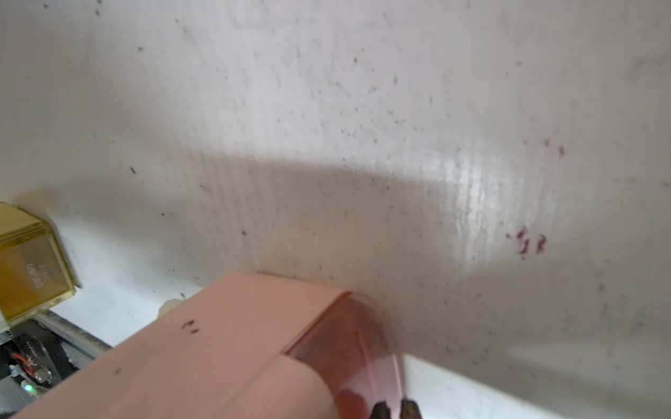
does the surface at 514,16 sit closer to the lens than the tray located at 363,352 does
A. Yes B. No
A
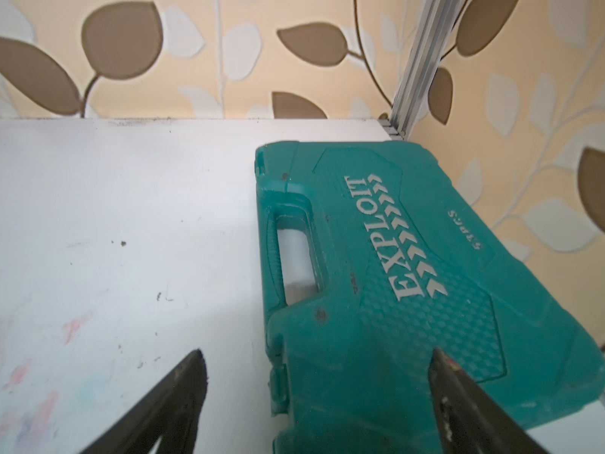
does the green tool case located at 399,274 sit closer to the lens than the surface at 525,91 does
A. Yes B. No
A
